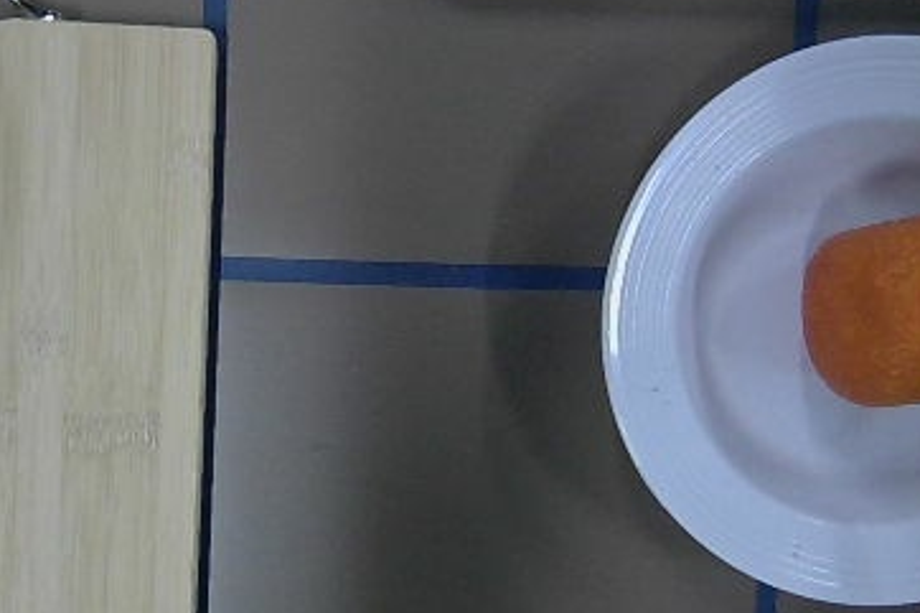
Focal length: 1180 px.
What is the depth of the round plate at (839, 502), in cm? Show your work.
True size ≈ 22.3 cm
Opposite edges: (880, 36), (880, 604)
Apparent size = 604 - 36 = 568 px
Distance from the camera = focal length · true size / apparent size = 1180 · 22.3 / 568 = 46.3 cm
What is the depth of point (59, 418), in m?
0.470
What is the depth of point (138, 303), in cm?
46.8
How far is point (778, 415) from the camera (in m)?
0.482
